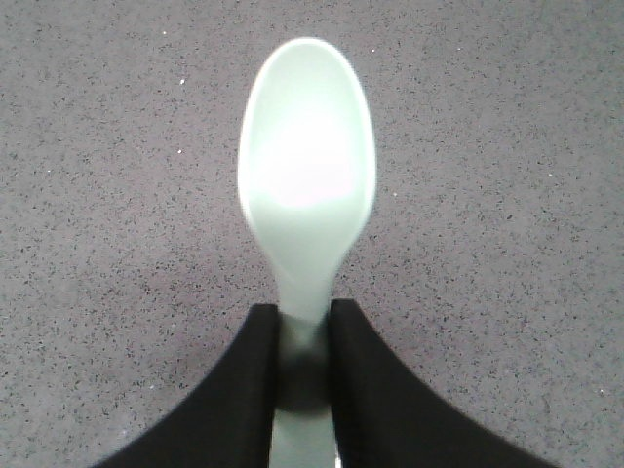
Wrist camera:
depth order the spot at pixel (68,114) vs the spoon seen at (307,166) - farther: spot at pixel (68,114)
distance from the spoon seen at (307,166) to the spot at pixel (579,36) (mm): 547
the spot at pixel (579,36) depth value (mm): 530
